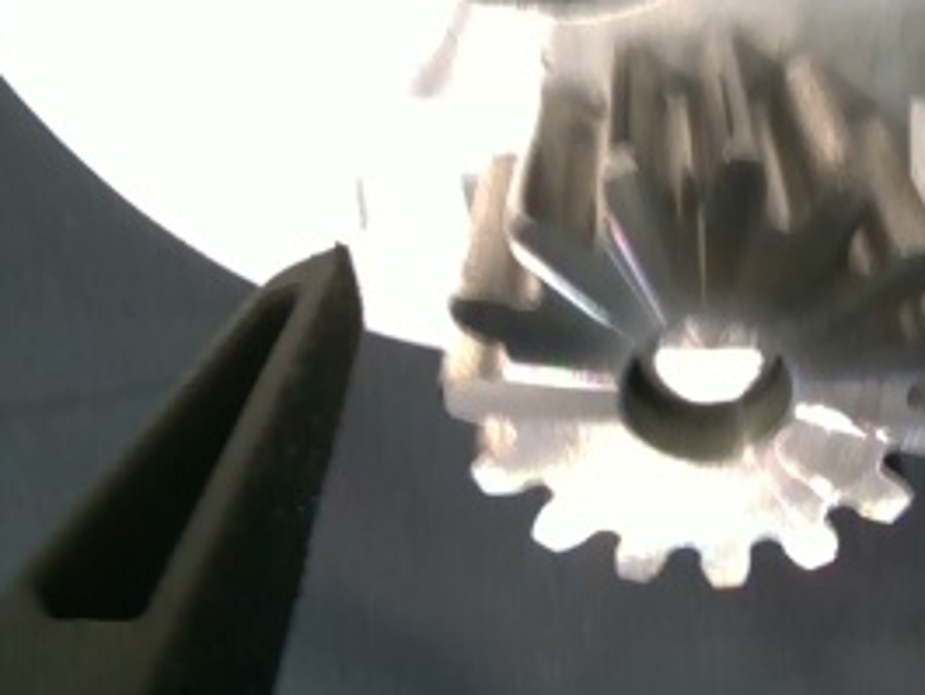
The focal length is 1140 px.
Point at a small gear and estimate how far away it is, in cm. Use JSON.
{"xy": [710, 309], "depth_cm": 10.4}
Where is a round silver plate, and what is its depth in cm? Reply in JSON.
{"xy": [284, 82], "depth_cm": 12.7}
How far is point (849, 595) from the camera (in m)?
0.18
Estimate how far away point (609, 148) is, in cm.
12.0
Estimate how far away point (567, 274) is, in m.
0.10
